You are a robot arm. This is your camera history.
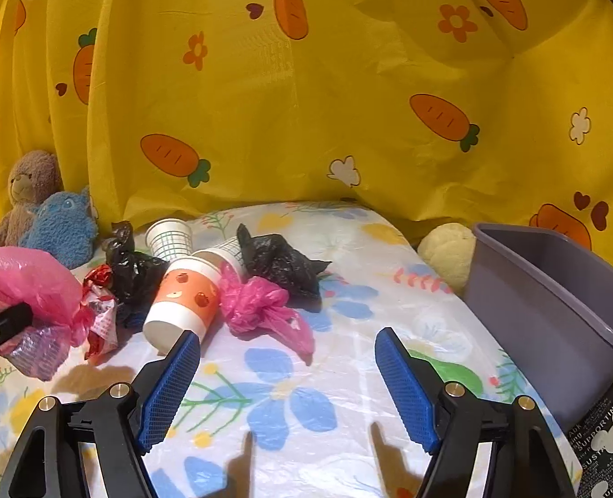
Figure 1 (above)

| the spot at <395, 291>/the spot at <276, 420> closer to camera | the spot at <276, 420> |
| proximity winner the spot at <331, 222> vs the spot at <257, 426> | the spot at <257, 426> |
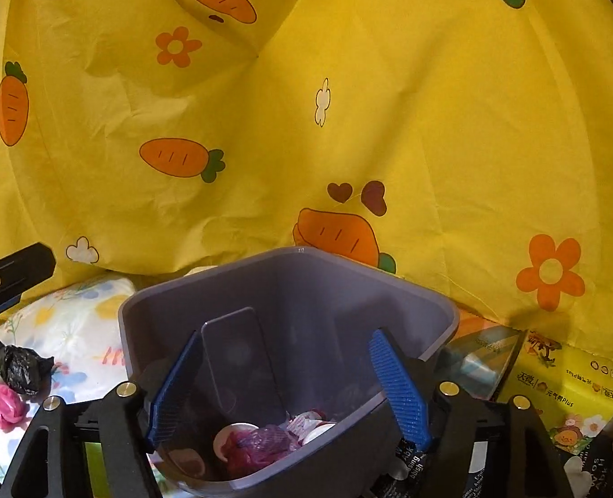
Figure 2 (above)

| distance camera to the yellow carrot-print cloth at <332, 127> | 14 in |
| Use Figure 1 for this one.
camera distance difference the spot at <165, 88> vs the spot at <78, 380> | 10 in |
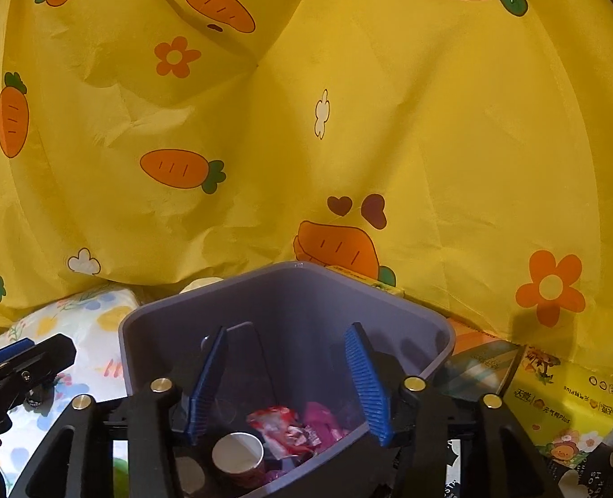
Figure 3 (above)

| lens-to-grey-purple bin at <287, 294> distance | 14 in |
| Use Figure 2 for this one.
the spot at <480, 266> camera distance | 11 in |
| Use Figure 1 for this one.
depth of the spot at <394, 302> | 11 in |
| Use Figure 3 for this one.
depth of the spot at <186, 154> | 18 in |
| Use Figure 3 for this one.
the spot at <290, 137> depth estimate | 17 in |
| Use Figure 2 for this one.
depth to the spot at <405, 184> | 13 in |
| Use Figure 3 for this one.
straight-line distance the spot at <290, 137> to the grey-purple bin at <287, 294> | 10 in |
